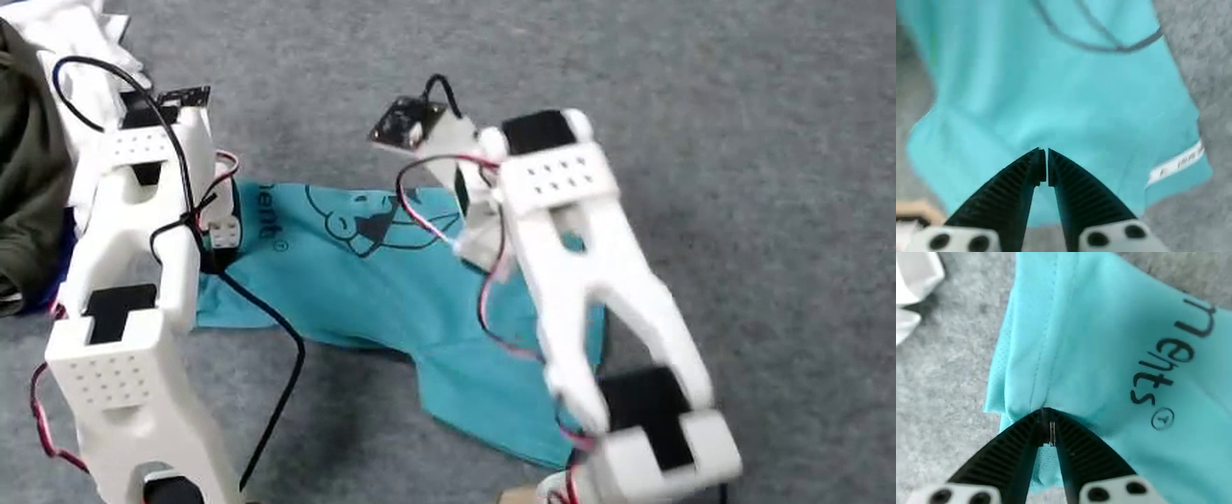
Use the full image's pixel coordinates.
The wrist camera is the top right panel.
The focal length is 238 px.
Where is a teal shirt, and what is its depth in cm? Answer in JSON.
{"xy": [1053, 78], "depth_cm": 16.4}
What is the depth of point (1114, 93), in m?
0.168
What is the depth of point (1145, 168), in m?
0.192
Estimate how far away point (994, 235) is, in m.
0.075
